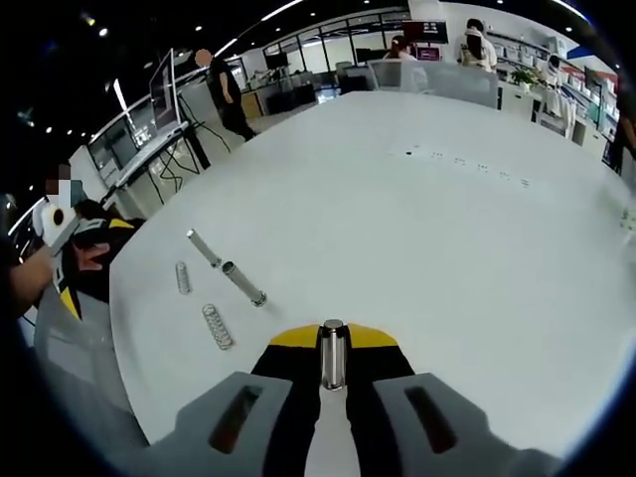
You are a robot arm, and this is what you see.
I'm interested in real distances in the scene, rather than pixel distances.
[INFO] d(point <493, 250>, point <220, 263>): 31.8 centimetres
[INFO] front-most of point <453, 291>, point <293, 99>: point <453, 291>
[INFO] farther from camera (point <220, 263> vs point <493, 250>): point <220, 263>
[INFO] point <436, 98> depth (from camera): 62.5 centimetres
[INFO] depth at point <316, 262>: 21.3 centimetres
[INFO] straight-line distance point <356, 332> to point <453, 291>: 11.1 centimetres
